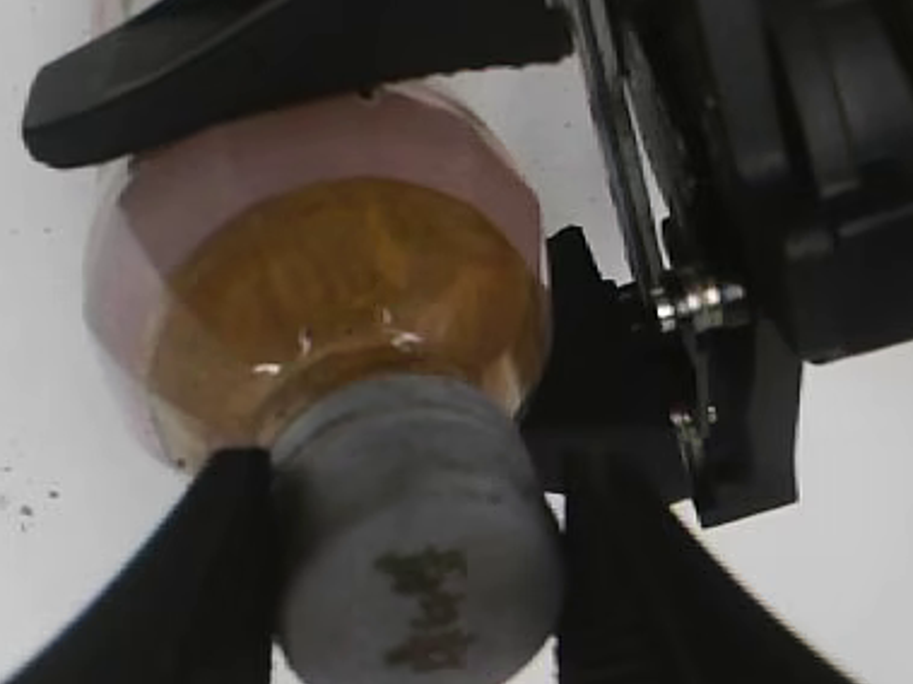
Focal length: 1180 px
gripper tip distance to the cap at [417, 584] (centimetres): 1.3
